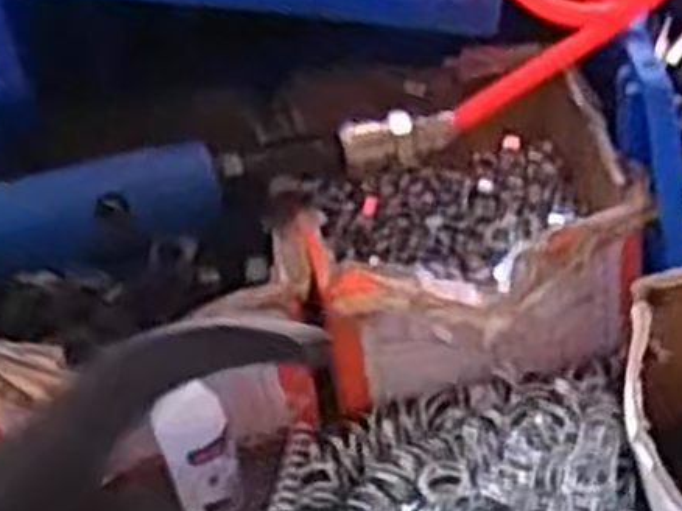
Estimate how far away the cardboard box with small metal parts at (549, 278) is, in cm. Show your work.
Endpoints: (269, 303), (587, 88)
True span ≈ 16.7 cm
Span in pixels = √((587 - 269)² + (303 - 88)²) = 384 px
Focal length ≈ 1250 px
Depth = focal length · true span / span in pixels = 1250 · 16.7 / 384 = 54.4 cm
